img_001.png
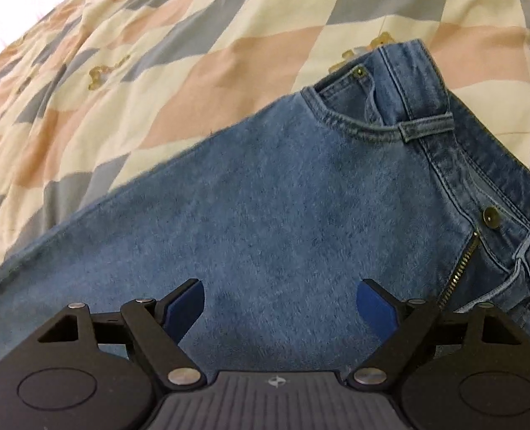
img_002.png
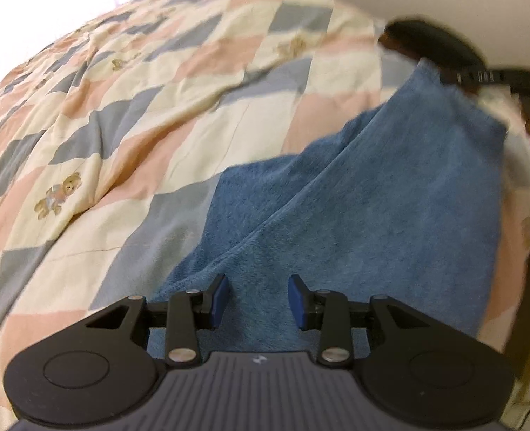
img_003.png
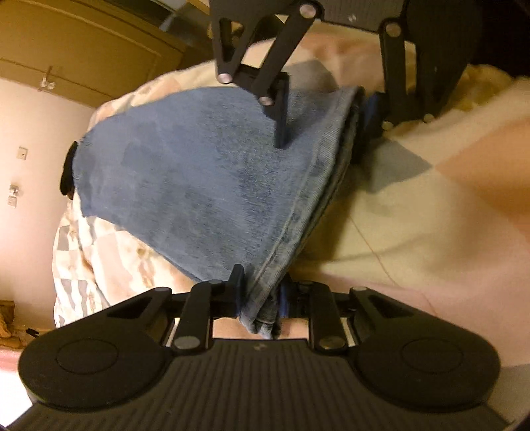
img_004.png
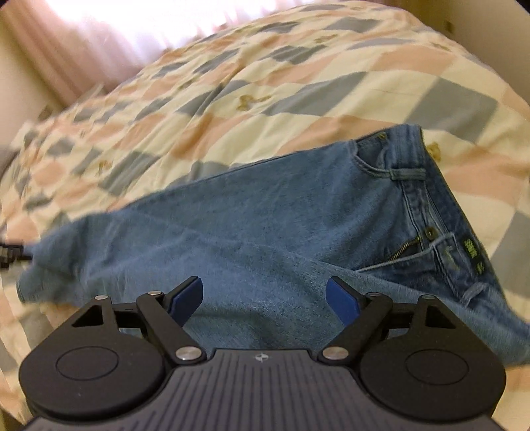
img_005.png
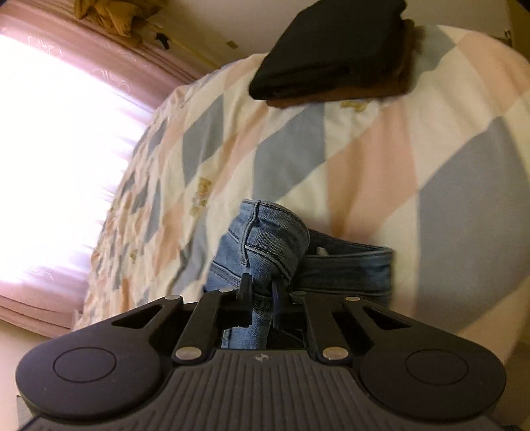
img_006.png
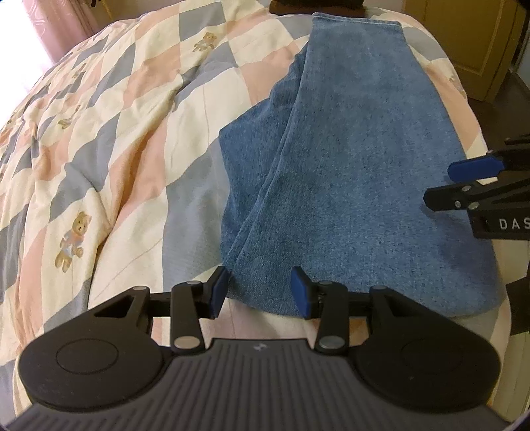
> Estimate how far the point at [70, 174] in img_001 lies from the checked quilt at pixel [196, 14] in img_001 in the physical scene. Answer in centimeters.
26.2
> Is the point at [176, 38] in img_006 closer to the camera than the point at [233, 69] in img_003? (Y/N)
N
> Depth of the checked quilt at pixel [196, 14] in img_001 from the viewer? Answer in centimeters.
35.5
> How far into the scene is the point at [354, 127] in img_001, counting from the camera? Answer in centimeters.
18.8
